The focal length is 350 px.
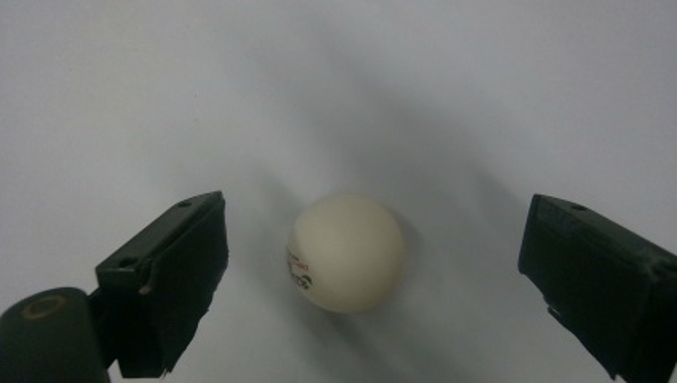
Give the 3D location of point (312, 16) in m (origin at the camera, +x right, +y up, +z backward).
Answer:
(-0.012, 0.079, -0.157)

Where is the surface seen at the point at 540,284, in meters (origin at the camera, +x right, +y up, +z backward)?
(0.050, -0.023, -0.086)

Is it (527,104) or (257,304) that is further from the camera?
(527,104)

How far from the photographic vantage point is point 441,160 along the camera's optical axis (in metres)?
0.151

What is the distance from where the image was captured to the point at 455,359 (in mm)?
138

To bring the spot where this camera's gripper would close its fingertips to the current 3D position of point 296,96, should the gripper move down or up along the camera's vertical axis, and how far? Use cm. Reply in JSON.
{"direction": "up", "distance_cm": 4.8}

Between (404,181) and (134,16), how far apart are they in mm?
138

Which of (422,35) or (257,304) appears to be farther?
(422,35)

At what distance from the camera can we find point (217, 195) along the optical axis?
0.294 ft

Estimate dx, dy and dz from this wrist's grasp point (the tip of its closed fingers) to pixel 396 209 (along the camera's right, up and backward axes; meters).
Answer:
(0.016, -0.001, -0.034)

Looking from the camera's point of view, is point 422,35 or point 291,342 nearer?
point 291,342

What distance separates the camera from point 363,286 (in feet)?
0.345

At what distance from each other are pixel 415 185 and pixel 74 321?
0.400ft

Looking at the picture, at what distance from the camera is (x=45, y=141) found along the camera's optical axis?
0.456 feet

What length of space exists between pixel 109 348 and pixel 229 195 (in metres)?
0.083

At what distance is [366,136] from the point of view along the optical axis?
150 mm

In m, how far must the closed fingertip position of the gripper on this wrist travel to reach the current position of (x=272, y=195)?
0.047

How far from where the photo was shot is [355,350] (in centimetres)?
13.6

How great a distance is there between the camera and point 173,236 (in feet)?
0.229

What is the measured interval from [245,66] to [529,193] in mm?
136

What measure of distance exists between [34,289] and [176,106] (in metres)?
0.088

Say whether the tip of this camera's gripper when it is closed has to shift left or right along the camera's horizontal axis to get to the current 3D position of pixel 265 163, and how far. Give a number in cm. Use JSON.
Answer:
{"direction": "left", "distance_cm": 3.9}

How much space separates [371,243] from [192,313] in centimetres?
5.3

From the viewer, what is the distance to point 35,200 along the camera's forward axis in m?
0.135

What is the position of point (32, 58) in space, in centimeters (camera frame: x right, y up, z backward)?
(-12.7, 5.6, -14.4)
